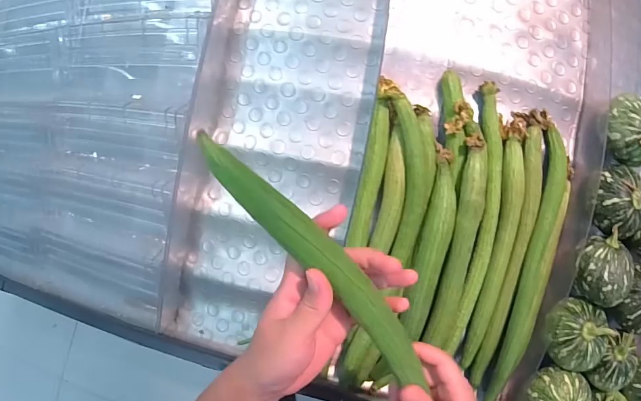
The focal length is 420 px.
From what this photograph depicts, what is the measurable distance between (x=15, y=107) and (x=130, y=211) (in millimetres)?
370

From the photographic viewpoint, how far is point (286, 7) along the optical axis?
0.598 meters

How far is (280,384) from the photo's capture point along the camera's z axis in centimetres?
30.7

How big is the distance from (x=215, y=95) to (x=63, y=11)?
37.6 cm

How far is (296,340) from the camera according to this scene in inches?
11.83

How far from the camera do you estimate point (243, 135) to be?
25.08 inches

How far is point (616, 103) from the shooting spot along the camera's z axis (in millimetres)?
476

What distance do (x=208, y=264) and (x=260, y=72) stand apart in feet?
1.039

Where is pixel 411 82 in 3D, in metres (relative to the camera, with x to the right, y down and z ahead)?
(0.136, -0.176, 0.589)

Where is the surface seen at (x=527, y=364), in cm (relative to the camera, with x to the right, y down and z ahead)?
(33.8, 24.2, 56.7)

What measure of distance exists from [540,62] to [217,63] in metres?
0.495

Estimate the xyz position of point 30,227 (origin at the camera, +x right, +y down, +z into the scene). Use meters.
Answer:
(-0.567, 0.035, 0.678)

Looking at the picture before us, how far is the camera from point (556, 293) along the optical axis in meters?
0.558

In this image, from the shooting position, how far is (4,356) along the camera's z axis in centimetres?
146.9

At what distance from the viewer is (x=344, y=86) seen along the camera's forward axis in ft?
1.996

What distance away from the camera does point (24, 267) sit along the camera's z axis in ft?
2.260

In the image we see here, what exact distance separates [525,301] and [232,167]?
0.485m

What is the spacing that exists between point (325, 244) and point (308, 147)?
1.139 ft
